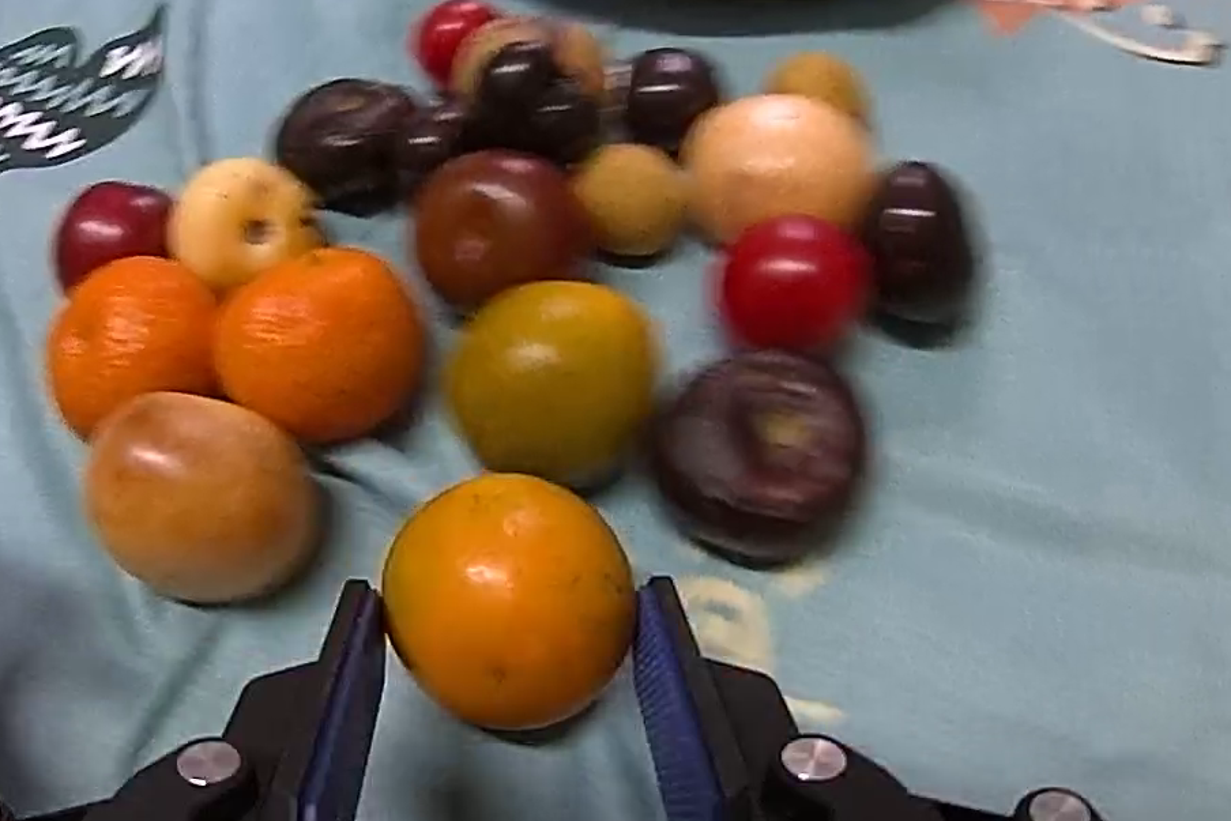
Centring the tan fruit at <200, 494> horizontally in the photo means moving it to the right.
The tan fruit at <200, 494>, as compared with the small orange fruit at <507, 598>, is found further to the left in the image.
